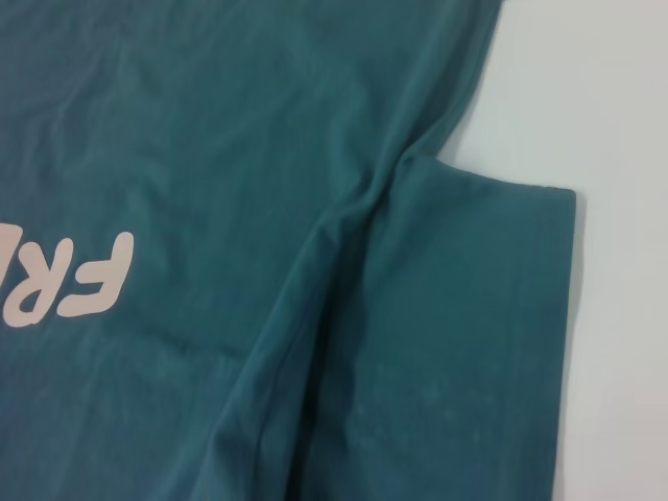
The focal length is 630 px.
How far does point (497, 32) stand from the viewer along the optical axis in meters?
0.304

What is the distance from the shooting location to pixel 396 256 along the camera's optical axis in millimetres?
266

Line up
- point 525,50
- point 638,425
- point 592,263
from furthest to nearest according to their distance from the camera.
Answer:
point 525,50 → point 592,263 → point 638,425

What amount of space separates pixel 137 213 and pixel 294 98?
0.098m

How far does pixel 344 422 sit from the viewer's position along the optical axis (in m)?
0.244

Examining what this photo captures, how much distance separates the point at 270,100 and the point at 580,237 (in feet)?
0.543

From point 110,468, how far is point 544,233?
201 millimetres

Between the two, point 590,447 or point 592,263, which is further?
point 592,263

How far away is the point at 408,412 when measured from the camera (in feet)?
0.787

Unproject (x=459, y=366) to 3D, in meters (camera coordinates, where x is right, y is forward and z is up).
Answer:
(0.045, 0.242, -0.044)

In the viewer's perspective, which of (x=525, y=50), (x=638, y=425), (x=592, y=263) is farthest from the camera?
(x=525, y=50)

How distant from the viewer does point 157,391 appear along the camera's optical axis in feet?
0.892

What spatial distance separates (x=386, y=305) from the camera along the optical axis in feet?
0.849

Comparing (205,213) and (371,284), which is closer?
(371,284)

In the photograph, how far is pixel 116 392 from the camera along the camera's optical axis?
277mm

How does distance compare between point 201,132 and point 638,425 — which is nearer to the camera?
point 638,425

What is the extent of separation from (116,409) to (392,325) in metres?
0.125

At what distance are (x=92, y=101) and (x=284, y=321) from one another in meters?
0.199

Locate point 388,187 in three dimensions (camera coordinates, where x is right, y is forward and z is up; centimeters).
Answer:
(2.1, 27.6, 2.9)

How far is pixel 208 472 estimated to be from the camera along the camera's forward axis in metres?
0.220

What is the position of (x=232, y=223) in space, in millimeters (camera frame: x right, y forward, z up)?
(-51, 298, 14)

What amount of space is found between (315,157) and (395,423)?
0.426 ft

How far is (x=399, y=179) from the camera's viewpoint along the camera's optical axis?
27.6 cm
